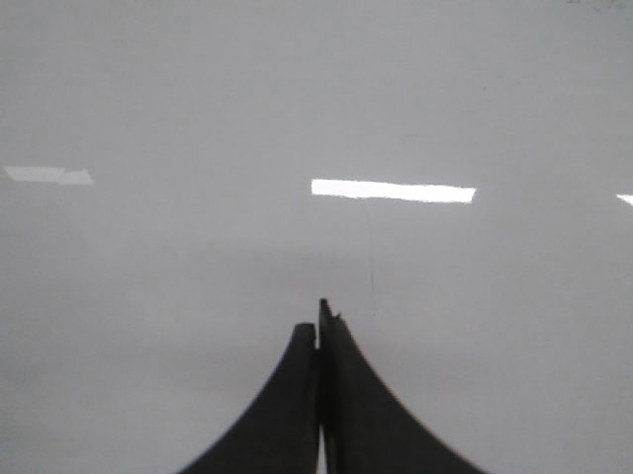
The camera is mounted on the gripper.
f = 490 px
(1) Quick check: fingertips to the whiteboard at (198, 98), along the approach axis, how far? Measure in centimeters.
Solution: 22.9cm ahead.
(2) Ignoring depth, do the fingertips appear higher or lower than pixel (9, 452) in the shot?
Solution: In the shot, the fingertips appear higher than pixel (9, 452).
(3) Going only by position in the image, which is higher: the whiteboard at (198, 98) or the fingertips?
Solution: In the image, the whiteboard at (198, 98) appears higher than the fingertips.
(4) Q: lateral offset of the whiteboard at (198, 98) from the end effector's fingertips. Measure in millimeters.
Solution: 80mm to the left to line up with the whiteboard at (198, 98).
